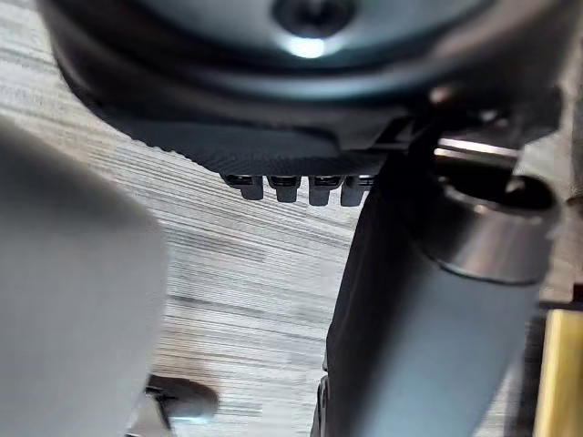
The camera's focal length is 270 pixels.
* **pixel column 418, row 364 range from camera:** 1.7 in
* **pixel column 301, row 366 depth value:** 21.9 in
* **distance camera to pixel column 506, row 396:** 28.5 in
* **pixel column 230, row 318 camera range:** 20.3 in
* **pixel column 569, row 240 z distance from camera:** 34.8 in
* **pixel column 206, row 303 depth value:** 19.8 in
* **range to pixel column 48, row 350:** 4.8 in
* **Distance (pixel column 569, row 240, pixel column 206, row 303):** 44.3 in
